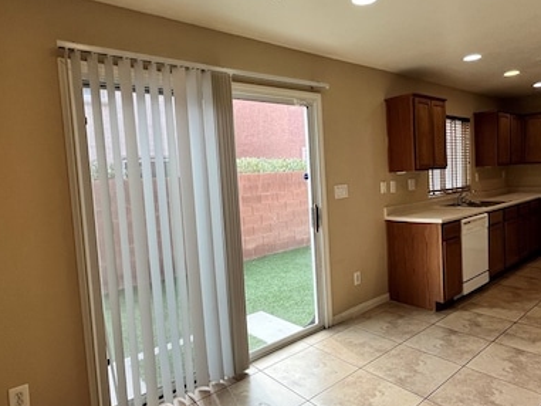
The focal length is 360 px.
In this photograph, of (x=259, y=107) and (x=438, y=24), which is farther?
(x=259, y=107)

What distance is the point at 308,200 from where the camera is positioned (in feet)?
10.6

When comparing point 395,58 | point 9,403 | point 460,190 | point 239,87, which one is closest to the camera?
point 9,403

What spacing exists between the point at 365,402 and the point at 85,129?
7.41 ft

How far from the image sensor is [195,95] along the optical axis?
7.77 feet

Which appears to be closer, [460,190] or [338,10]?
[338,10]

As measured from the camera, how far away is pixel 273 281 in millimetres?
4470

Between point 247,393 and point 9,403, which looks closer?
point 9,403

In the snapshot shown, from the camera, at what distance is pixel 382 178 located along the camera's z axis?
3710 mm

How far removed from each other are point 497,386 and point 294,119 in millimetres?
2505

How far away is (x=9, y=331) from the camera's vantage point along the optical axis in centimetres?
190

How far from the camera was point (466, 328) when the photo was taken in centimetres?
294

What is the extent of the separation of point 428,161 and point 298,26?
2.07 m

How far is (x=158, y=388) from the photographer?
2252mm

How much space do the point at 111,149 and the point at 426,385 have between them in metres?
2.41

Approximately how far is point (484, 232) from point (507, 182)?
2.67 meters

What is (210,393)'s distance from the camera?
2418mm

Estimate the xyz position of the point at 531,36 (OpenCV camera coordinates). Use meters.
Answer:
(2.20, -1.40, 2.80)

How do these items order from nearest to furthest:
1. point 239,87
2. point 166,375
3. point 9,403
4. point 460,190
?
point 9,403
point 166,375
point 239,87
point 460,190

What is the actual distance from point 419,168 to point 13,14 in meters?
3.38

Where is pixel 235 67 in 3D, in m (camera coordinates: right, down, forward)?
(-0.24, -1.00, 2.64)

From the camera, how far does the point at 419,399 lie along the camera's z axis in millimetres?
2103

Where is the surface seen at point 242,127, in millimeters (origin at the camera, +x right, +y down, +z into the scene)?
(-217, -641, 3015)
